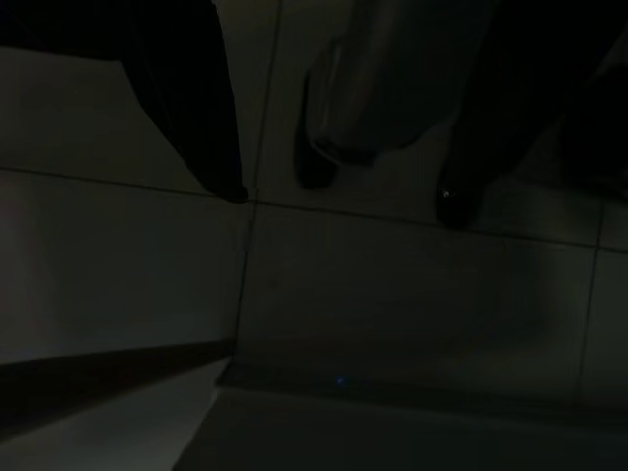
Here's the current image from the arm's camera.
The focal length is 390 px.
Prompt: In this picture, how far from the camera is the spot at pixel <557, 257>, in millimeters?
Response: 649 millimeters.

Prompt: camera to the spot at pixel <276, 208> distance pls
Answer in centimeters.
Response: 63.6 centimeters.

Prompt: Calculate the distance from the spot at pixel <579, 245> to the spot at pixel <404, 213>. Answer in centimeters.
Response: 30.6 centimeters.

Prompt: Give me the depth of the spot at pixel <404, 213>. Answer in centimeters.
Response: 63.6 centimeters.

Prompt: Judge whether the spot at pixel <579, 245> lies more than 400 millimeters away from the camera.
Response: Yes.

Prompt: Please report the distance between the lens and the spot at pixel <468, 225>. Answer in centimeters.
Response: 64.3 centimeters.

